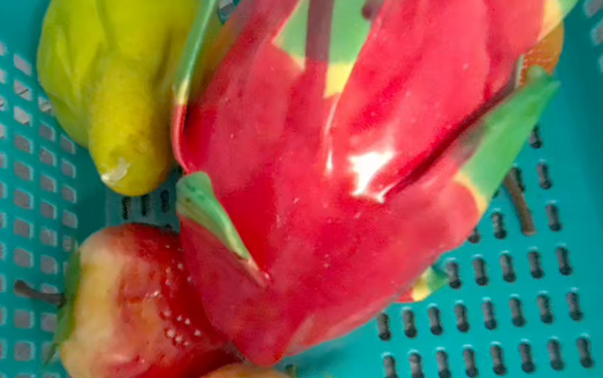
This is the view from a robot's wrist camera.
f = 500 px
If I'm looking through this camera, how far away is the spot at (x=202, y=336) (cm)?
Roughly 16.5 centimetres.

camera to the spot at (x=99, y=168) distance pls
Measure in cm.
Roughly 14.8 centimetres.

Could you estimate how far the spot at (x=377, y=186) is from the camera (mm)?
Roughly 126 millimetres.

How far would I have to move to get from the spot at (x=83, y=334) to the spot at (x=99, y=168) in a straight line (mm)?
Roughly 52 millimetres.

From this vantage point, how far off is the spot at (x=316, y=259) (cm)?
Roughly 13.0 centimetres.

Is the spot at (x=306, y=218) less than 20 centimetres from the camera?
Yes.

